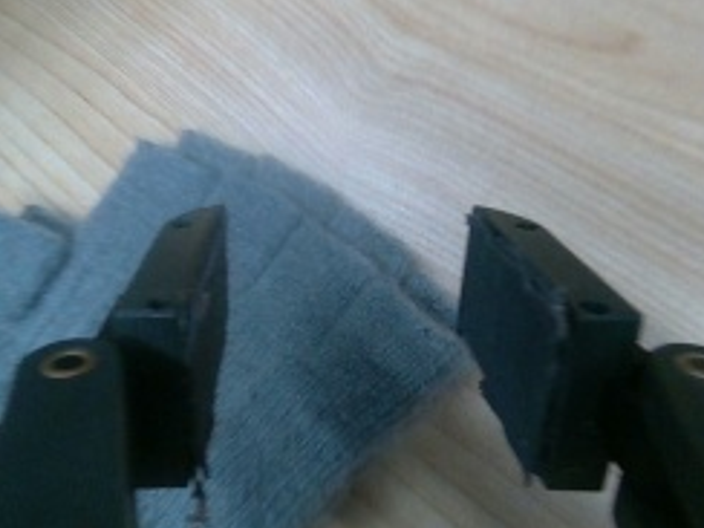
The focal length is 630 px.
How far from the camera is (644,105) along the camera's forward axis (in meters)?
0.17

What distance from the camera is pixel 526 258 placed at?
8.6 centimetres

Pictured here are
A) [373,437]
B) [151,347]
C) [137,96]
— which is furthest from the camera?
[137,96]

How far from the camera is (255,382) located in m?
0.12

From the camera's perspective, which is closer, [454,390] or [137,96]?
[454,390]

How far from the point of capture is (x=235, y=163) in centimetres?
16.0

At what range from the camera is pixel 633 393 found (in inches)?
2.92

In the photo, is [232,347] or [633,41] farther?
[633,41]

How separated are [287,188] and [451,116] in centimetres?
4.9

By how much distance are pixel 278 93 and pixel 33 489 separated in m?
0.14

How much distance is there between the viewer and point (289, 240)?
5.58 inches

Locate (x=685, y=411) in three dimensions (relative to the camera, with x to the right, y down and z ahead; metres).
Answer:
(0.032, 0.014, 0.065)

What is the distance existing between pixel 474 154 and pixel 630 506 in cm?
10.6

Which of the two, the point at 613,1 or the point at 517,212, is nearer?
the point at 517,212

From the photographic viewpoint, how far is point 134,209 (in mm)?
156

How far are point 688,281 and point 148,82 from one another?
151 mm

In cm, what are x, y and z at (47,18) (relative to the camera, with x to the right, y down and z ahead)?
(-10.0, -8.0, 19.2)

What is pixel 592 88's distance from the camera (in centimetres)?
16.9

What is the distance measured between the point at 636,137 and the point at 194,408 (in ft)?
0.44

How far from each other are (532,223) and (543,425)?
0.103ft

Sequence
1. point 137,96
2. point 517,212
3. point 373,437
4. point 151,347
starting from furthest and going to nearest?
1. point 137,96
2. point 517,212
3. point 373,437
4. point 151,347

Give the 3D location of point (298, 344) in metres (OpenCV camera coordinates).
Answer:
(-0.011, 0.016, 0.126)

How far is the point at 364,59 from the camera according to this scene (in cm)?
17.7
